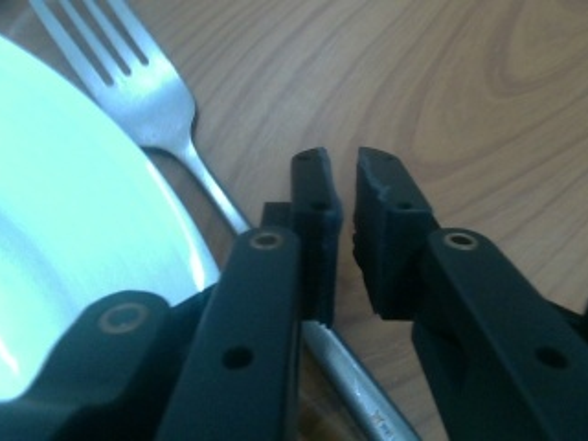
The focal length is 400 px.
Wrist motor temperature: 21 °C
Compare the depth of the steel fork at (166, 114) and point (107, 225); which is closer to the camera?
Answer: Should be point (107, 225).
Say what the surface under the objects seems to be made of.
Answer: It seems to be made of wood, or something with a wood-grain finish.
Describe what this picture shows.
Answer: A dark gripper is positioned over a silver fork lying beside a pale, round-edged dish on a brown wood-grain surface.
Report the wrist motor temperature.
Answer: 21 °C
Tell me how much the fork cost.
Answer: Can't tell from the photo.
